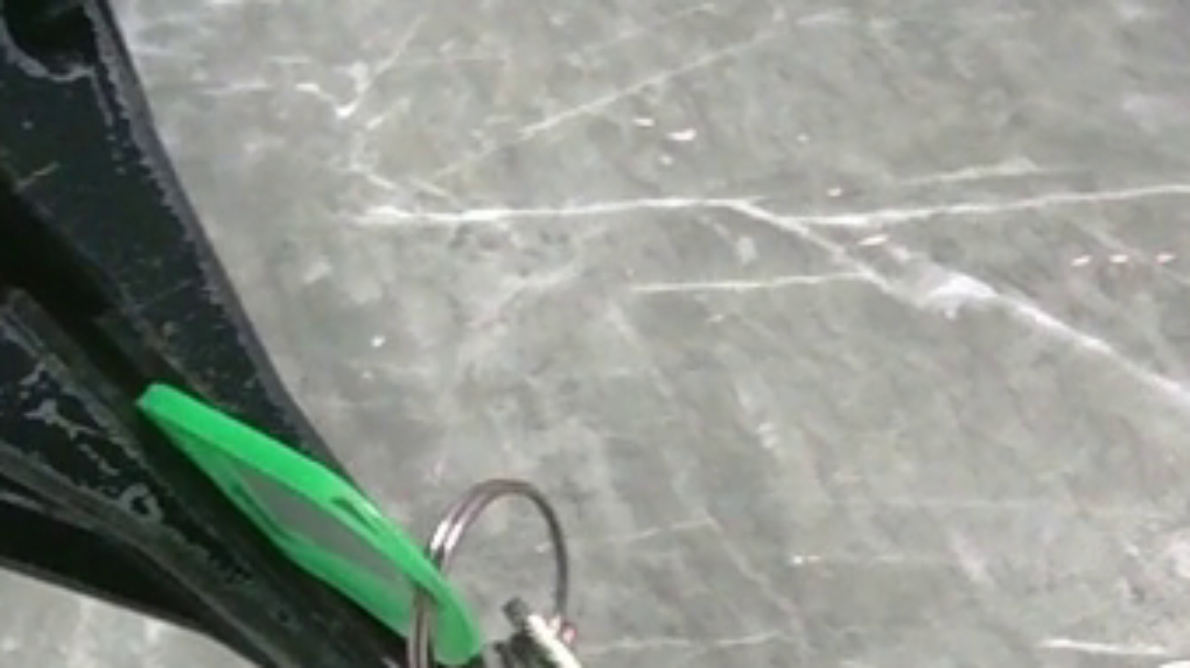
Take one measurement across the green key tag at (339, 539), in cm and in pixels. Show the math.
Actual span: about 3.7 cm
Edge pixels: (177, 389), (470, 660)
Span in pixels = sqrt((470 - 177)^2 + (660 - 389)^2) = 399 px
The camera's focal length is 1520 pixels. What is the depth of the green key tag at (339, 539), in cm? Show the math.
Distance from the camera = focal length * actual span / span in pixels = 1520 * 3.7 / 399 = 14.1 cm
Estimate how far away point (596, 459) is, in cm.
36.6
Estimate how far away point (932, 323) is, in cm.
37.0
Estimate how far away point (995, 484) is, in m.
0.34
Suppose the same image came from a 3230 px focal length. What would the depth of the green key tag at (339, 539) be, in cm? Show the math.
Distance from the camera = focal length * actual span / span in pixels = 3230 * 3.7 / 399 = 30.0 cm
